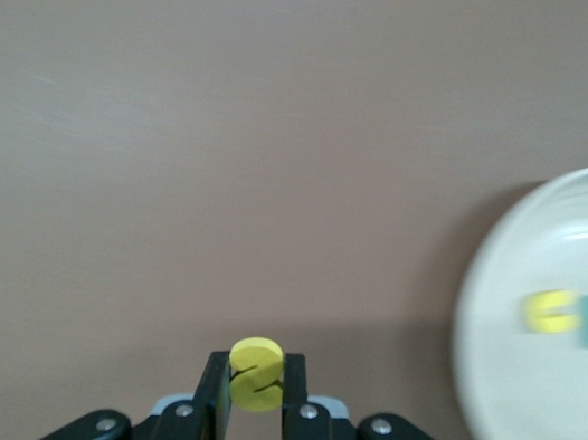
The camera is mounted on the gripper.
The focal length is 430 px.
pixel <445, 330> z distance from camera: 9.8 inches.
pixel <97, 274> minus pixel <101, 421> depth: 4.6 inches.
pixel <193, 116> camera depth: 9.2 inches.
